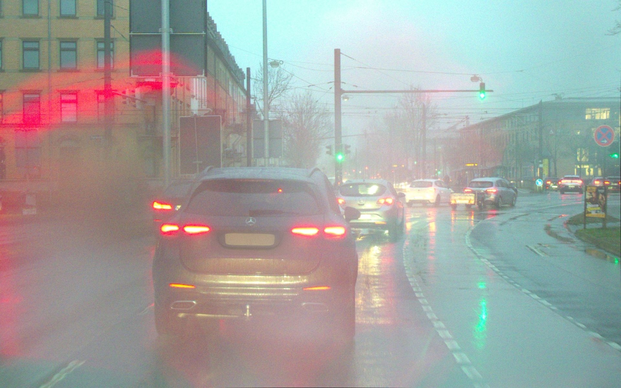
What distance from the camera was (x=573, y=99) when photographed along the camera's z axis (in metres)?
30.6

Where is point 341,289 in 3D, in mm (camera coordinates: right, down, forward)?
(273, 825, 9272)

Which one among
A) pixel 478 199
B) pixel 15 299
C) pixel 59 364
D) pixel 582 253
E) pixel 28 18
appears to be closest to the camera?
pixel 59 364

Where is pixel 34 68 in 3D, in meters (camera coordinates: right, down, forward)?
(-17.61, -7.76, 71.20)

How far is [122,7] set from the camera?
236 ft

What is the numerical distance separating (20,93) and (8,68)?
1778mm

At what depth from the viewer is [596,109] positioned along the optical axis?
30.5 meters

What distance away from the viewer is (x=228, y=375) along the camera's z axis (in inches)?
363

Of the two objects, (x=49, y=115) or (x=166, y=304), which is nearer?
(x=166, y=304)

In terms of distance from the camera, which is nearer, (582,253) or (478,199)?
(582,253)

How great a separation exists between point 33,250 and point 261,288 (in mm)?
12043

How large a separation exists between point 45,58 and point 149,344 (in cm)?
6469

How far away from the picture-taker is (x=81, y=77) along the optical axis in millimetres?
71612

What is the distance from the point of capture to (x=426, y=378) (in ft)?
29.7

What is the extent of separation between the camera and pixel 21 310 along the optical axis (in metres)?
12.9

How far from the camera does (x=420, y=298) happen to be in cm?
918

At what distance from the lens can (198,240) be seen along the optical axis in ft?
30.5

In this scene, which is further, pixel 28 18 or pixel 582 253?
pixel 28 18

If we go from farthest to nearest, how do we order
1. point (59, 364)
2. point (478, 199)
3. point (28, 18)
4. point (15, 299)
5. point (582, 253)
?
1. point (28, 18)
2. point (478, 199)
3. point (582, 253)
4. point (15, 299)
5. point (59, 364)

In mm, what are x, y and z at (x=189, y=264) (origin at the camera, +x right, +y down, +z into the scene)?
(-996, 620, 9301)

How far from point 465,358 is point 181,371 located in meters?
2.50

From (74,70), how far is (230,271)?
6456 centimetres

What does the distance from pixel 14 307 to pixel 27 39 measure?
60735mm
